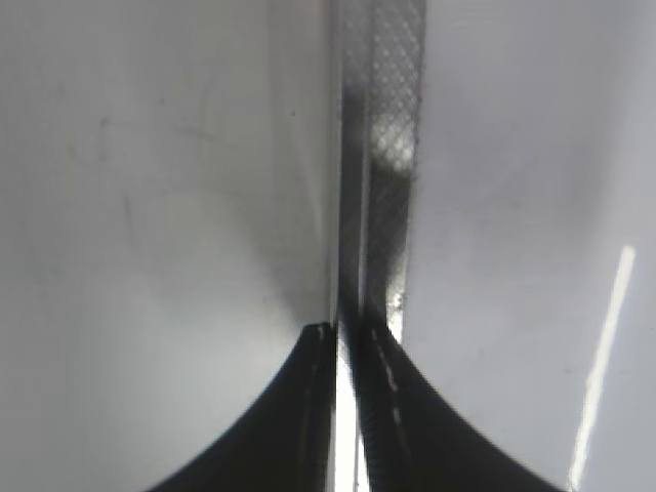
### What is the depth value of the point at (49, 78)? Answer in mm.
89 mm

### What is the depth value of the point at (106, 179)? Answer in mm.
97 mm

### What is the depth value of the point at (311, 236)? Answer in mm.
105 mm

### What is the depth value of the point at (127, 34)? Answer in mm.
87 mm

